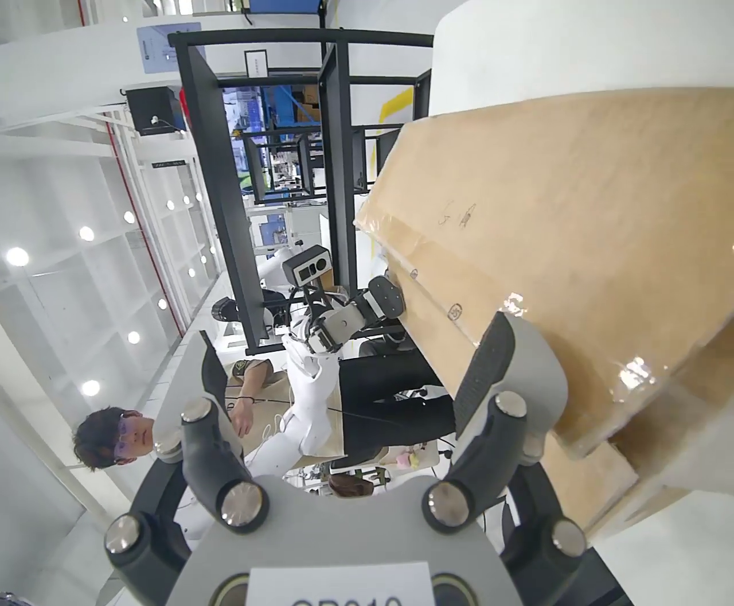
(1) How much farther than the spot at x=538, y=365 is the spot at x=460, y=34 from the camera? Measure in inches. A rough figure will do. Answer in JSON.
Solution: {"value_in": 13}
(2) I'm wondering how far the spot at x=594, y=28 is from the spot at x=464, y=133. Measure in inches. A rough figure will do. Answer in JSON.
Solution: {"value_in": 7}
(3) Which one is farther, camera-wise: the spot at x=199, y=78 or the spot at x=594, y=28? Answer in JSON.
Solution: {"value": "spot at x=199, y=78"}
